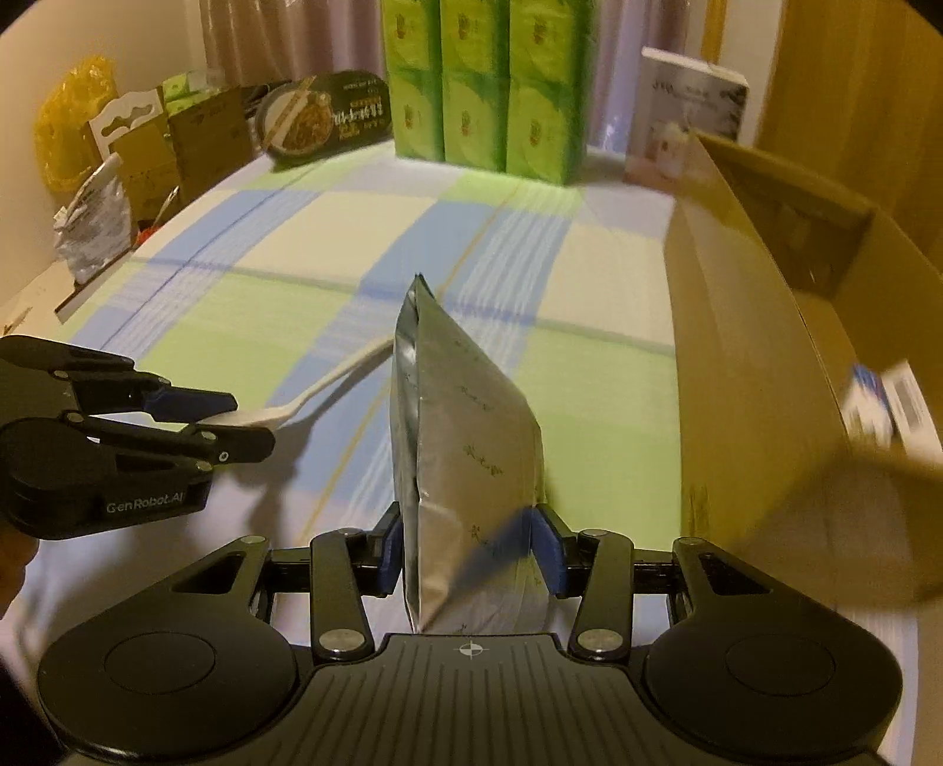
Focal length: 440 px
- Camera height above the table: 204mm.
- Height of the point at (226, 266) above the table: 0mm.
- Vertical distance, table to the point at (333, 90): 102mm.
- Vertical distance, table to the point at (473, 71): 131mm.
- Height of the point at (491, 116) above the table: 76mm.
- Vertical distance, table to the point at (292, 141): 43mm.
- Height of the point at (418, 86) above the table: 108mm.
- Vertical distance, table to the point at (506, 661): 142mm.
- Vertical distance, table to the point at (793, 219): 81mm.
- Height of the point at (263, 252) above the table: 0mm.
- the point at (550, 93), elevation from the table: 115mm.
